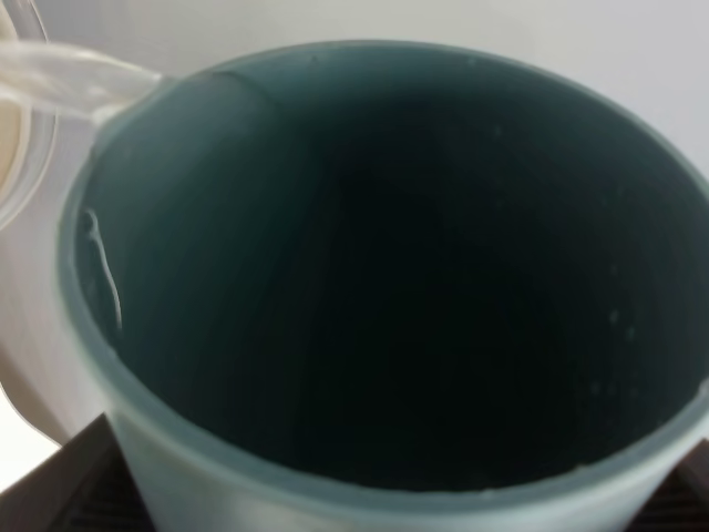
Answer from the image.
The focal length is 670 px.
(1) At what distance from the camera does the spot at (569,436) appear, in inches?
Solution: ~4.7 in
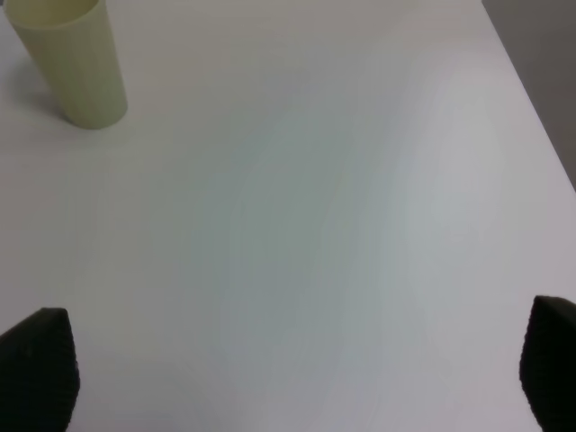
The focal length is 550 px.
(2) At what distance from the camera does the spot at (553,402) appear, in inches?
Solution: ~4.4 in
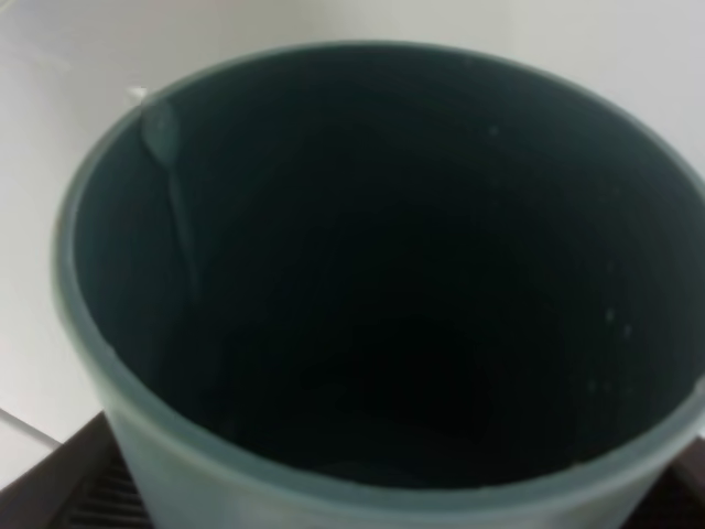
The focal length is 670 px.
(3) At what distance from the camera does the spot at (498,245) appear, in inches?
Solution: ~4.7 in
